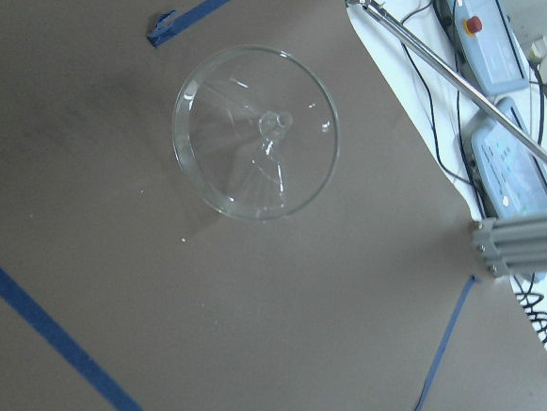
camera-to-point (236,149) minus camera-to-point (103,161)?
around 0.065 meters
